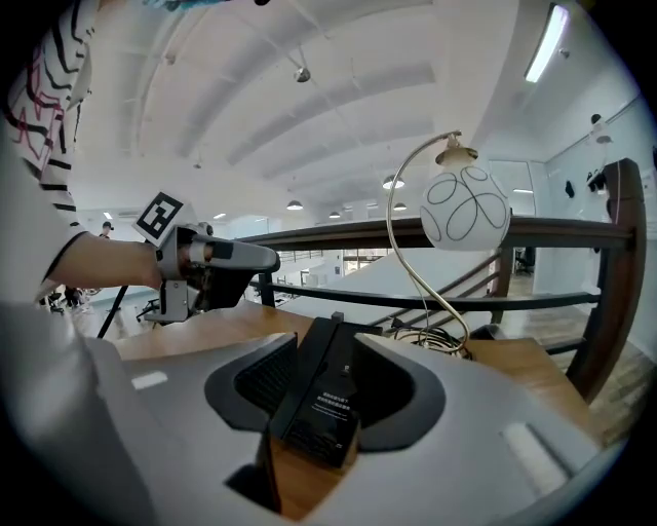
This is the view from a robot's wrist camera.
What is the Euclidean distance between point 250,267 and point 305,137? Report lengths in feet.
About 15.3 ft, straight-line.
Tell me how far it is between point 385,273 and point 382,133. Report lengths in feet.
I'd say 12.3 ft.
Check: point 385,273 nearer than 10 ft to camera?
yes
Distance of point 318,127 from the lens? Report lengths in feet.
10.4 ft or so.
Measure the straight-line distance from point 395,165 to point 318,127. Report lengths in feet.
Best guess: 9.2 ft.
So how far away from us is point 395,165 in this picture? Report lengths in feet.
Estimated at 14.5 ft.
